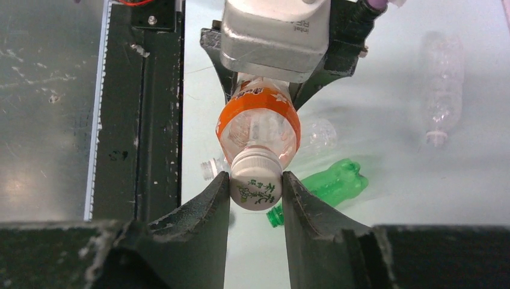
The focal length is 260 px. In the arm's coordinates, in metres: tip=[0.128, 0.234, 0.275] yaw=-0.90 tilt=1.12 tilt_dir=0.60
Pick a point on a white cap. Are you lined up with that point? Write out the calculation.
White cap: at (255, 177)
Where the gripper would land if lowered straight down: (255, 176)
Error right in the picture: about -0.002 m
Error up in the picture: about -0.002 m
Picture right, in the arm's axes = (cos(yaw), sin(yaw)) = (cos(-0.90), sin(-0.90)) = (0.622, -0.783)
Picture up, in the arm's axes = (-sin(yaw), cos(yaw)) = (0.783, 0.622)
Move = error right * picture right + error up * picture up = -0.002 * (0.622, -0.783) + (-0.002) * (0.783, 0.622) = (-0.003, 0.000) m
New position = tip + move = (0.128, 0.234) + (-0.003, 0.000) = (0.125, 0.234) m
Length of the move = sqrt((-0.003)^2 + 0.000^2) = 0.003 m
Lined up (within 0.02 m)? 0.003 < 0.02, so yes
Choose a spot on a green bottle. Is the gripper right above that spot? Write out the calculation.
Green bottle: at (337, 185)
Where the gripper would land if lowered straight down: (255, 176)
Error right in the picture: about 0.149 m
Error up in the picture: about 0.012 m, after correcting for the viewing angle (in raw pixels, the point is below the landing spot)
Picture right, in the arm's axes = (cos(yaw), sin(yaw)) = (cos(-0.90), sin(-0.90)) = (0.622, -0.783)
Picture up, in the arm's axes = (-sin(yaw), cos(yaw)) = (0.783, 0.622)
Move = error right * picture right + error up * picture up = 0.149 * (0.622, -0.783) + 0.012 * (0.783, 0.622) = (0.102, -0.109) m
New position = tip + move = (0.128, 0.234) + (0.102, -0.109) = (0.230, 0.125) m
Length of the move = sqrt(0.102^2 + (-0.109)^2) = 0.149 m
Lined up (within 0.02 m)? 0.149 >= 0.02, so no
